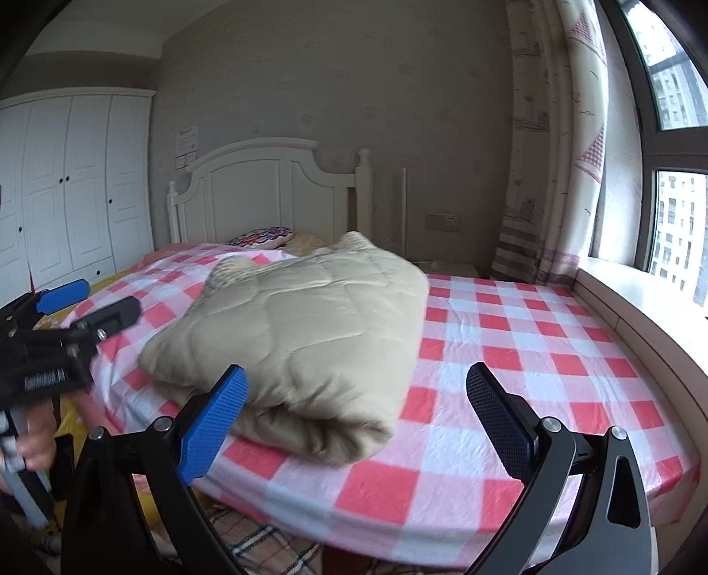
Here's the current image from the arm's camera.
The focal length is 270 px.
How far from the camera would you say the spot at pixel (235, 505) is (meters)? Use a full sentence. The depth of the spot at pixel (235, 505) is 0.189 metres.
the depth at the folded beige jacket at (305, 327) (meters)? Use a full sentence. By my estimate, the folded beige jacket at (305, 327) is 0.210 metres from the camera.
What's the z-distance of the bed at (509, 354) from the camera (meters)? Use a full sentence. From the viewpoint of this photo, the bed at (509, 354) is 0.339 metres away.
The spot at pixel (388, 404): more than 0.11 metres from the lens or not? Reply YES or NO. YES
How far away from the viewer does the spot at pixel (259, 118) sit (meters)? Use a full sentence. The distance from the camera to the spot at pixel (259, 118) is 1.269 metres.
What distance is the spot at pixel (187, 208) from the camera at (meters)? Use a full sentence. The z-distance from the camera to the spot at pixel (187, 208) is 1.584 metres.
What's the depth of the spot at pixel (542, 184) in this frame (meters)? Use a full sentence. The spot at pixel (542, 184) has a depth from the camera of 0.752 metres.
